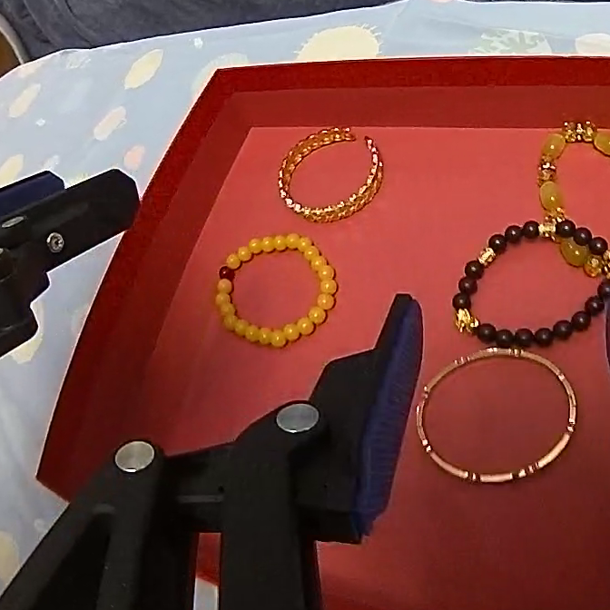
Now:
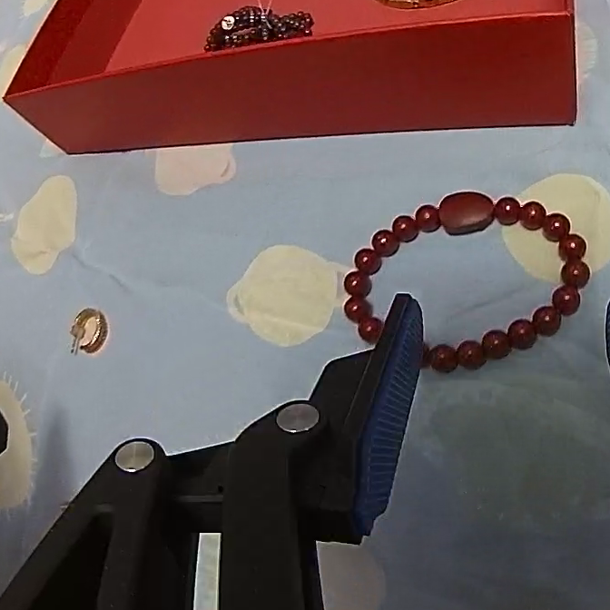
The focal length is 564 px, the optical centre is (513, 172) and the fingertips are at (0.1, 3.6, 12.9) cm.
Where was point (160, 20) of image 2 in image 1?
[185, 369]
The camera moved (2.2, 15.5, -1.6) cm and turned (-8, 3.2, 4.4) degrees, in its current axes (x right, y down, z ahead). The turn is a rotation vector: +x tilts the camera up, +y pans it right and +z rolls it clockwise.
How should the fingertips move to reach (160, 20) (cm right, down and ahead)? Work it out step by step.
In image 1: (185, 369)
Lens distortion: too large to triangulate
Depth by eye ≈ 24.5 cm
Right of the camera ≈ -18.4 cm
Down from the camera ≈ -8.0 cm
Offset = (right, down, depth) - fingertips = (-18.4, -8.0, 24.5) - (0.1, 3.6, 12.9) = (-18.5, -11.6, 11.6) cm
If I closed now, would that point be between the fingertips? no
